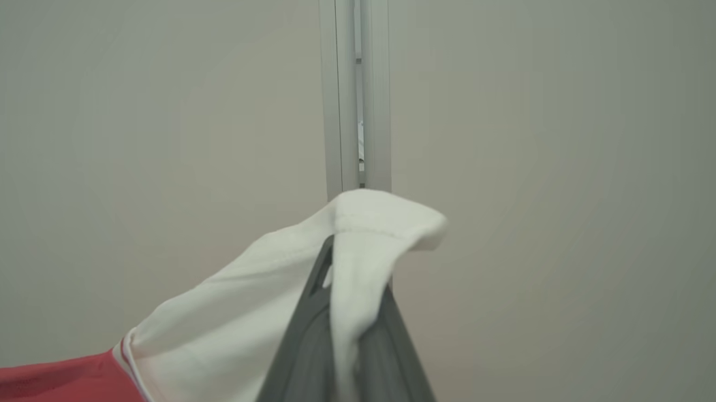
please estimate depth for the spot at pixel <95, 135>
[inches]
Around 17.6 inches.
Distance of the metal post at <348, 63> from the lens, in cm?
Around 37.0 centimetres.
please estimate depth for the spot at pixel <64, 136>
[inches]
It's 18.0 inches away.
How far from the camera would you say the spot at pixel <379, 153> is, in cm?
That's 37.0 centimetres.
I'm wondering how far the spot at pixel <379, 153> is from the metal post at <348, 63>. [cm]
Best guess: 10.7 centimetres.
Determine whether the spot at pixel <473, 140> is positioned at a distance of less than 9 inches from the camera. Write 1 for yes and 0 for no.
0
